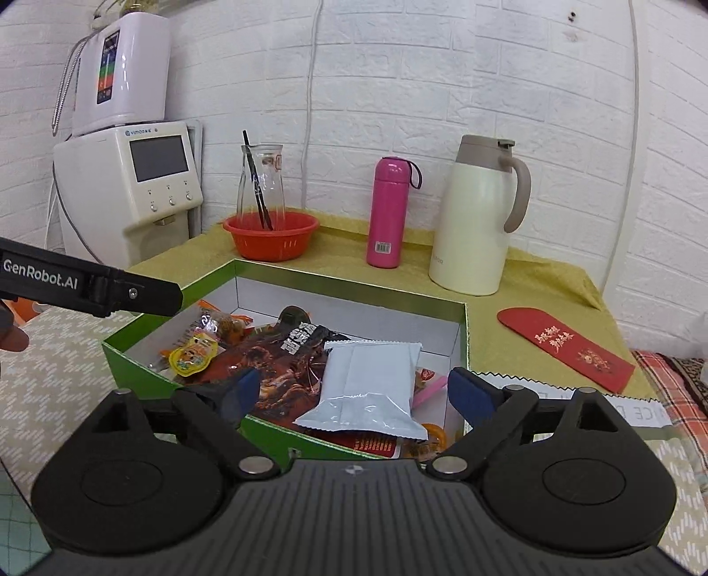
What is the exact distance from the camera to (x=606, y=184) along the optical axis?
1.578 feet

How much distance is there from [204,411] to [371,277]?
498mm

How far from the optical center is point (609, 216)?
500 millimetres

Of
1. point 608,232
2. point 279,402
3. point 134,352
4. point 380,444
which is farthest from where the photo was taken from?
point 608,232

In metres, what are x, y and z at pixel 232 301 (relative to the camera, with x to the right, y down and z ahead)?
(-0.154, 0.016, 0.401)

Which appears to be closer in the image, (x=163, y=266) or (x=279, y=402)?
(x=279, y=402)

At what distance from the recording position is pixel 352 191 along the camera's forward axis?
2.142ft

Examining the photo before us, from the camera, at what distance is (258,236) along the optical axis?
541 millimetres

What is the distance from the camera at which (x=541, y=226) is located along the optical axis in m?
0.56

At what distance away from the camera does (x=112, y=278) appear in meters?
0.12

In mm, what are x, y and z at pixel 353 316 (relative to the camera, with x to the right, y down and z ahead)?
(-1, 31, 369)

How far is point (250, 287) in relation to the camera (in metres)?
0.40

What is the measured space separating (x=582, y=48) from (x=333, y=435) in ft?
2.43

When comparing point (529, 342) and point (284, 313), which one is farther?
point (529, 342)

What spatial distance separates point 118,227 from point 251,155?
0.35 meters

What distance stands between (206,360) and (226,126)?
2.106ft

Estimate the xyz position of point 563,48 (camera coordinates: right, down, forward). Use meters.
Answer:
(0.396, -0.456, 0.406)

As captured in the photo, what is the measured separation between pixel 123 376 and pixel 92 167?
2.085ft

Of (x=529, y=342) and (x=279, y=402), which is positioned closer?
(x=279, y=402)

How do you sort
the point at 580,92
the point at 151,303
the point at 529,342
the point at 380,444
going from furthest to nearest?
the point at 580,92, the point at 529,342, the point at 380,444, the point at 151,303

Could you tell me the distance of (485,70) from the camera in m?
0.48

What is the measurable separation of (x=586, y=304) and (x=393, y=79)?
0.57m

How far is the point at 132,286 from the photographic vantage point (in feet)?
0.45
